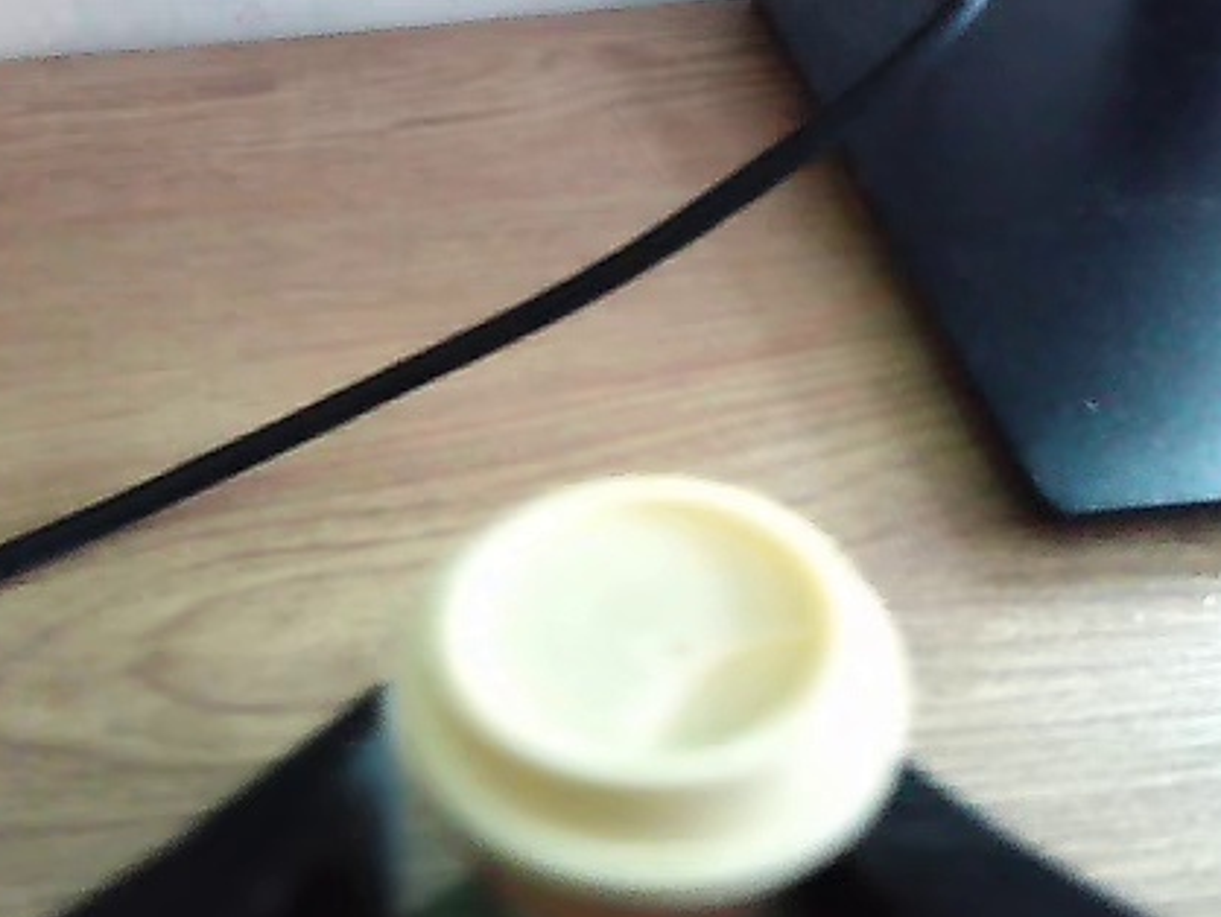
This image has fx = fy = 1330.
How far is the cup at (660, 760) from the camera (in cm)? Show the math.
Physical size ≈ 3.1 cm
Edges: (436, 599), (811, 869)
Size in the image = √((811 - 436)² + (869 - 599)²) = 462 px
Distance = focal length · physical size / size in the image = 1330 · 3.1 / 462 = 8.9 cm
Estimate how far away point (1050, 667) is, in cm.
14.5
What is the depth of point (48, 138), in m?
0.241
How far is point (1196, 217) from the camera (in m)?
0.199
